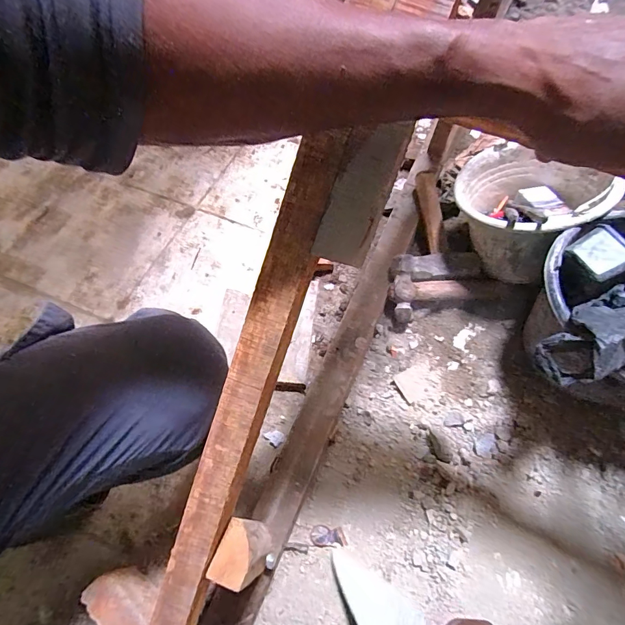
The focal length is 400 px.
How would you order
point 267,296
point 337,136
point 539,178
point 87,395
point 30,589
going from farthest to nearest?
1. point 539,178
2. point 30,589
3. point 87,395
4. point 267,296
5. point 337,136

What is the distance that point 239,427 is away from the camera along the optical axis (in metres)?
0.327

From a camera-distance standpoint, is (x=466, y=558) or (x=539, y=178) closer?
(x=466, y=558)

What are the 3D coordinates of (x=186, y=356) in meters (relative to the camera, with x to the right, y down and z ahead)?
(-0.122, 0.043, 0.399)

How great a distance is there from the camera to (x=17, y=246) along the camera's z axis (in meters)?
0.853

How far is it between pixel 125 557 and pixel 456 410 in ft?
1.758

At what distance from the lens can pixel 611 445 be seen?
57.2 centimetres

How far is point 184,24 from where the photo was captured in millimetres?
192

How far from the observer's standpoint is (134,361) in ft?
1.247

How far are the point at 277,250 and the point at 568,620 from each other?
618mm

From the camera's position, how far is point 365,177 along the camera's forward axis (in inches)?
11.25

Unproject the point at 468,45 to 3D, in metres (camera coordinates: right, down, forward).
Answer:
(0.078, -0.133, 0.196)

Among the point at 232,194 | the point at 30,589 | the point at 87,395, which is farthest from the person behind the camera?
the point at 232,194

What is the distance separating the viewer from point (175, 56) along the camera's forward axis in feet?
0.648

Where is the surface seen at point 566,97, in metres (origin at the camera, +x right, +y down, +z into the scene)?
(0.135, -0.114, 0.204)

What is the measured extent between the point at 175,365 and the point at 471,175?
22.57 inches

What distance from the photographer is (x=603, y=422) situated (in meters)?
0.583

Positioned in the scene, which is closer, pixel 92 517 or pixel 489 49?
pixel 489 49

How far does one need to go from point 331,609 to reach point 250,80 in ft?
1.988

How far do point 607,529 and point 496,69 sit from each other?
64.6 centimetres

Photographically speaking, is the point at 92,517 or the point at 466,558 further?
the point at 92,517

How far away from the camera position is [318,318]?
2.393 ft

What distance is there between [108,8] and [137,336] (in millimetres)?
270
